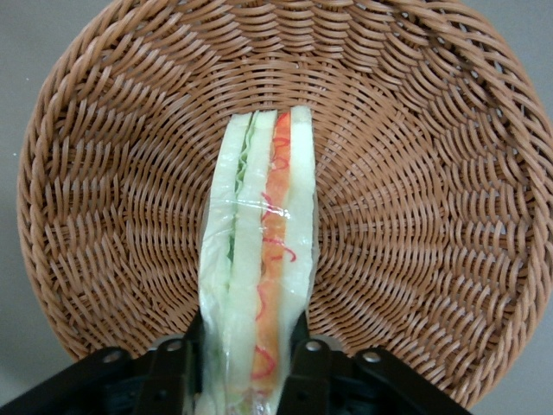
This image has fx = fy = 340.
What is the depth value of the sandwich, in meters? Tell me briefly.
Somewhere near 0.143 meters.
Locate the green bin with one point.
I can't spot any green bin.
